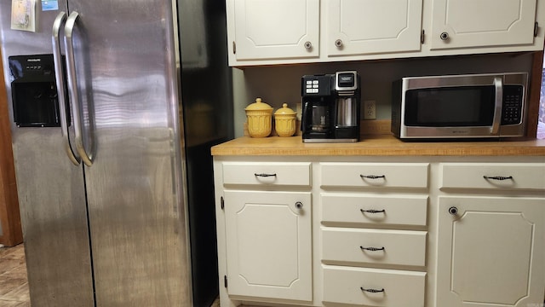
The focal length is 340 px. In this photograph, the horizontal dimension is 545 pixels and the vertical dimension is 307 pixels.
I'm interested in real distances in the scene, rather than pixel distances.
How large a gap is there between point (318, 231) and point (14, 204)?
2.50 metres

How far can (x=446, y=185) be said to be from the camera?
1.49 m

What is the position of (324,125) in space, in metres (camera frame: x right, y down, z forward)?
(0.27, -0.15, 1.81)

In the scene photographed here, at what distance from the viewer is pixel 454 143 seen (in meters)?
1.58

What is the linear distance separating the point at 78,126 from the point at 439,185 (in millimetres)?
1633

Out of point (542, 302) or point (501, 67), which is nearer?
point (542, 302)

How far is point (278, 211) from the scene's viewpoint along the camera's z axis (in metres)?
1.64

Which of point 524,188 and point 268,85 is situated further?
point 268,85

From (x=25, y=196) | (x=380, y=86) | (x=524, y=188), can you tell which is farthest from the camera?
(x=380, y=86)

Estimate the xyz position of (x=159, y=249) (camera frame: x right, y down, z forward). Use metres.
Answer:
(-0.53, 0.45, 1.63)

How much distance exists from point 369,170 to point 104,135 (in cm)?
122

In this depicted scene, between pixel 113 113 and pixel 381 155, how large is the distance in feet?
3.99

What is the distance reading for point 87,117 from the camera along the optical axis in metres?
1.58

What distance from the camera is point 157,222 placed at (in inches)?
63.3

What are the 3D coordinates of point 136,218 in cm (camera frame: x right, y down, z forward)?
(-64, 31, 162)

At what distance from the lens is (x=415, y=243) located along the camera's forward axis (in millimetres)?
1549

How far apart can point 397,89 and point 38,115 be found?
1778 mm

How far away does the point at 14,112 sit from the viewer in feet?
5.41

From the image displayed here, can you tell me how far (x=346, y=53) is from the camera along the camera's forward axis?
1.77m

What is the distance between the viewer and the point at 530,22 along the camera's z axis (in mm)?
1594

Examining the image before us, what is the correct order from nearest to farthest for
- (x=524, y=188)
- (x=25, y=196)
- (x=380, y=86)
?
(x=524, y=188), (x=25, y=196), (x=380, y=86)

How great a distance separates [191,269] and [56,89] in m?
1.05
